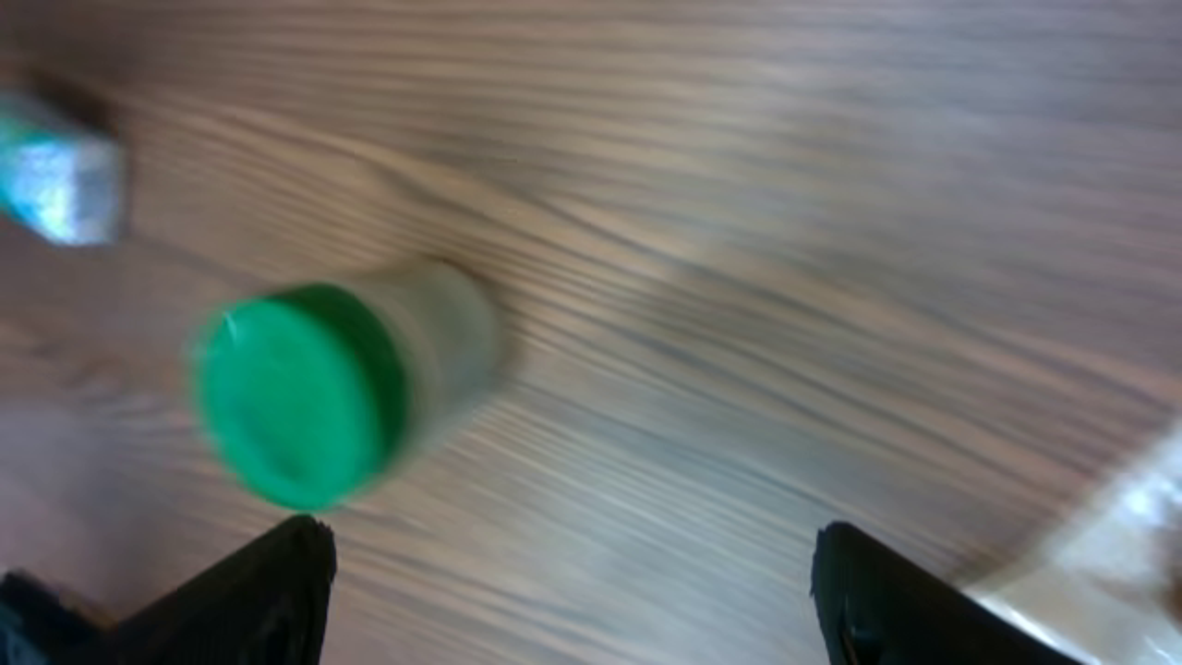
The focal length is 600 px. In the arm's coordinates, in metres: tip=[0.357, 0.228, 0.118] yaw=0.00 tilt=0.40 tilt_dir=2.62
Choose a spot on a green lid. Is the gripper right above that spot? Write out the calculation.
Green lid: at (301, 370)
Spot straight below the gripper: (710, 353)
Gap right in the picture: about -0.090 m
Gap up in the picture: about 0.010 m, after correcting for the viewing angle (in raw pixels, the point is below the landing spot)
Picture right, in the arm's axes = (cos(yaw), sin(yaw)) = (cos(0.00), sin(0.00)) = (1.000, 0.000)
Picture up, in the arm's axes = (-sin(yaw), cos(yaw)) = (0.000, 1.000)
Move = gap right * picture right + gap up * picture up = -0.090 * (1.000, 0.000) + 0.010 * (0.000, 1.000) = (-0.090, 0.010) m
Goal = tip + move = (0.357, 0.228) + (-0.090, 0.010) = (0.267, 0.238) m
Distance to move = sqrt((-0.090)^2 + 0.010^2) = 0.091 m
Lined up (within 0.02 m)? 0.091 >= 0.02, so no
